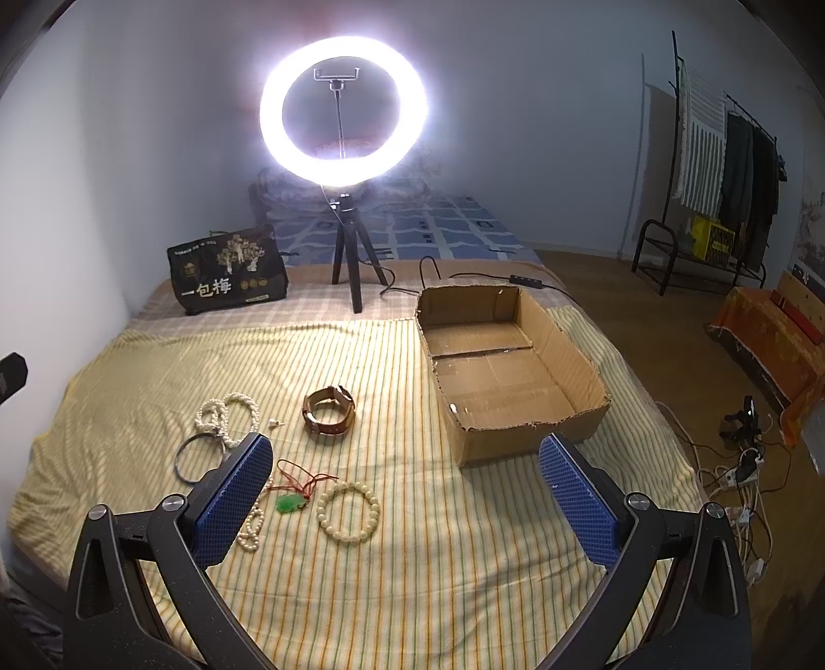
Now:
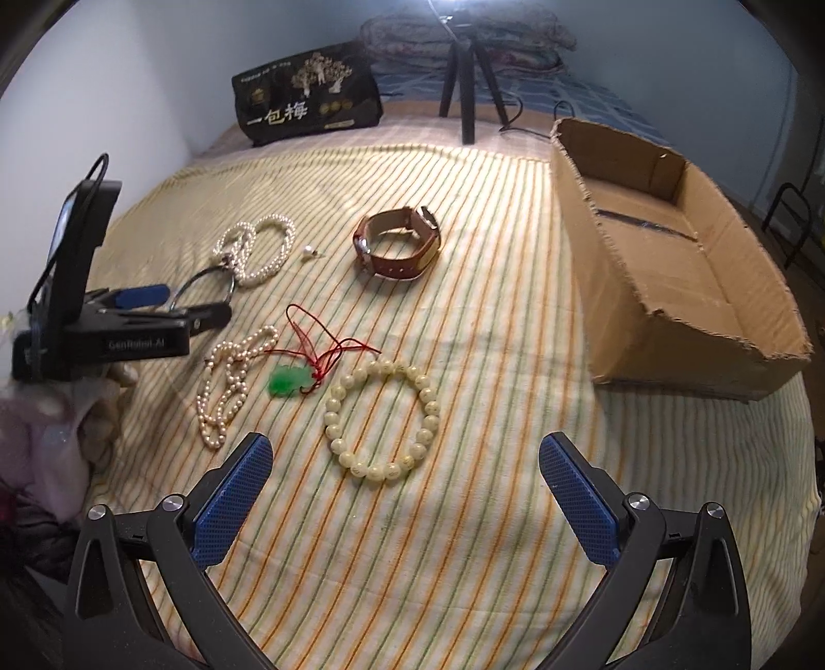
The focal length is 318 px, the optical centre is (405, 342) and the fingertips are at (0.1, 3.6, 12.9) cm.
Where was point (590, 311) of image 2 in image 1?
[447, 430]
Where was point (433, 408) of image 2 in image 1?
[374, 500]
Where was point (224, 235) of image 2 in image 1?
[200, 408]
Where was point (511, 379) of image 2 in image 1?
[411, 477]
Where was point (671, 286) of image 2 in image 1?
[507, 394]
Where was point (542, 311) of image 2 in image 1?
[421, 436]
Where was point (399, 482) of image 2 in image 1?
[368, 539]
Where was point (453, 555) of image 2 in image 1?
[408, 567]
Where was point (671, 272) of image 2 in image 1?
[508, 382]
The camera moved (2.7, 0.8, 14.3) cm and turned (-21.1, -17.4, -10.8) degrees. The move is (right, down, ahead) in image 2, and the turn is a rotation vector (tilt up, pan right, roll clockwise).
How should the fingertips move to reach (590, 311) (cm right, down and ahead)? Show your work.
Match in image 1: (447, 430)
Lens distortion: too large to triangulate
Depth ≈ 15.1 cm
Right of the camera ≈ 10.0 cm
Down from the camera ≈ -1.7 cm
From the fingertips = (right, down, depth) - fingertips = (10.0, -1.7, 15.1) - (0.1, 3.6, 12.9) = (9.9, -5.3, 2.2) cm
If I closed now, would that point be between the fingertips? no
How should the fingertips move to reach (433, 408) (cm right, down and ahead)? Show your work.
Match in image 1: (374, 500)
Lens distortion: too large to triangulate
Depth ≈ 14.8 cm
Right of the camera = (x - centre x) × depth / focal length = (433 - 405) × 14.8 / 318 = 1.3 cm
Down from the camera = (y - centre y) × depth / focal length = (408 - 342) × 14.8 / 318 = 3.1 cm
From the fingertips = (right, down, depth) - fingertips = (1.3, 3.1, 14.8) - (0.1, 3.6, 12.9) = (1.2, -0.5, 1.9) cm
If I closed now, would that point be between the fingertips? no
